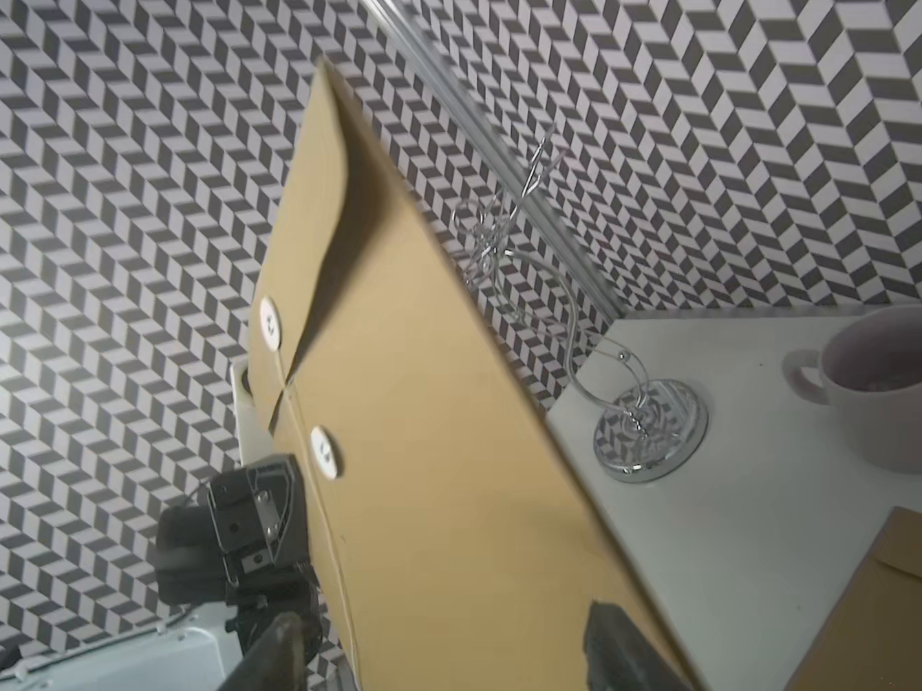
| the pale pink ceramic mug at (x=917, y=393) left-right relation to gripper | right |
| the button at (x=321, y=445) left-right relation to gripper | left |
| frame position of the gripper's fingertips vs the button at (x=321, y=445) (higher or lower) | lower |
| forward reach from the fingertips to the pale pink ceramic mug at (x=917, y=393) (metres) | 0.226 |
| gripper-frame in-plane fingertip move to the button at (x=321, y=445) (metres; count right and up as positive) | [-0.045, -0.033] |
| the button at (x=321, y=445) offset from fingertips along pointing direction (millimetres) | 104 |
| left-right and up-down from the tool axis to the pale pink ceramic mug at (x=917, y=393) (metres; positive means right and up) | [0.356, -0.076] |
